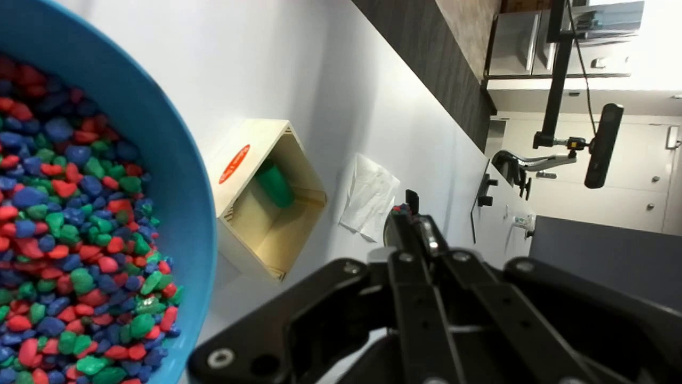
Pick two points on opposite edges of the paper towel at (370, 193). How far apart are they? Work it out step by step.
Real size ≈ 12.8 cm
Opposite edges: (359, 232), (379, 165)
Size in pixels = √((379 - 359)² + (232 - 165)²) = 70 px
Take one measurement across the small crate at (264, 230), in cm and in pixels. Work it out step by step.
Real size ≈ 18.1 cm
Opposite edges: (258, 119), (280, 281)
Size in pixels = √((280 - 258)² + (281 - 119)²) = 163 px
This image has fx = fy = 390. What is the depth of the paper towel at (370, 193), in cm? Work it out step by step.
Distance = focal length × real size / size in pixels = 390 × 12.8 / 70 = 71.3 cm
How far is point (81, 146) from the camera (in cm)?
14.6
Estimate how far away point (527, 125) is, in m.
4.809
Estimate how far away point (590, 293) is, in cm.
10.7
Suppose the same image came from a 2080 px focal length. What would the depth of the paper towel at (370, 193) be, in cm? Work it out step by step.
Distance = focal length × real size / size in pixels = 2080 × 12.8 / 70 = 380.3 cm
